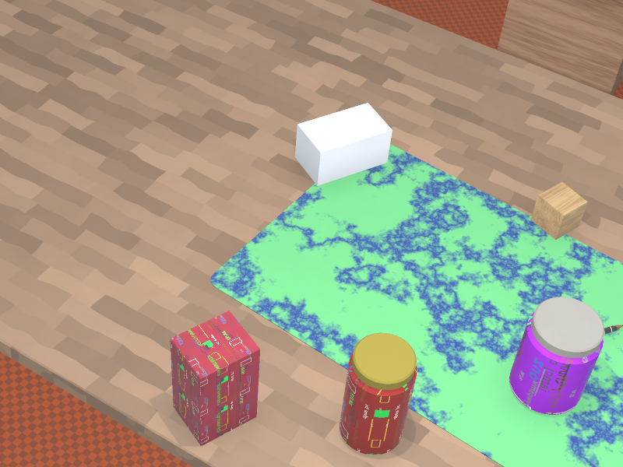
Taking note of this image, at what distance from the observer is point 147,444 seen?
6.854ft

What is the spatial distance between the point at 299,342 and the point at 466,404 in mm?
221

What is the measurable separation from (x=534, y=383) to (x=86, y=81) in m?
0.857

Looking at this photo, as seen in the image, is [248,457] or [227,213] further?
[227,213]

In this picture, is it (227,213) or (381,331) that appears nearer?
(381,331)

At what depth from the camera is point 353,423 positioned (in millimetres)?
1168

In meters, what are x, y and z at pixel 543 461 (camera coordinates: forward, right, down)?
(1.210, 0.270, 0.266)

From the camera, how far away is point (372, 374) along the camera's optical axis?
1.106 m

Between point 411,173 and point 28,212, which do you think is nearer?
point 28,212

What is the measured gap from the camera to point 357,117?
4.994 ft

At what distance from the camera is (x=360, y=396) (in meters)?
1.127

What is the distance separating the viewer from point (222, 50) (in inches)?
67.97

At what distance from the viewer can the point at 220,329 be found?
1148mm

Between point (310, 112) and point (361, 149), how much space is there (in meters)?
0.160

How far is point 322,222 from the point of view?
1.459 meters

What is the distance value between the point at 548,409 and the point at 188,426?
1.405 ft

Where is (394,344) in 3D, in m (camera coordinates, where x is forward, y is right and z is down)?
(1.137, 0.091, 0.121)

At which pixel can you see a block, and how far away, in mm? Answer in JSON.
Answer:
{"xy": [558, 210], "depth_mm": 1438}
